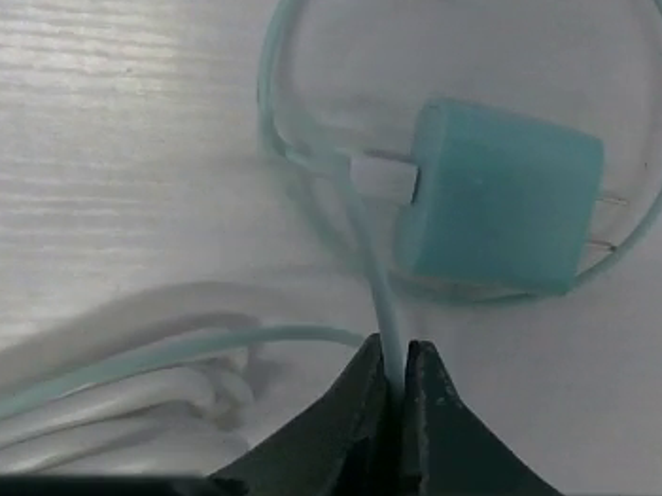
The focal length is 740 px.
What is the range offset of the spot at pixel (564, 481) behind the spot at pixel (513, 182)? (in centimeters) 5.1 centimeters
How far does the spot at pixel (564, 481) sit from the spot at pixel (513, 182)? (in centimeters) 10.7 centimeters
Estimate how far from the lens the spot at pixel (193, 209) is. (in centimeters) 19.1 centimeters
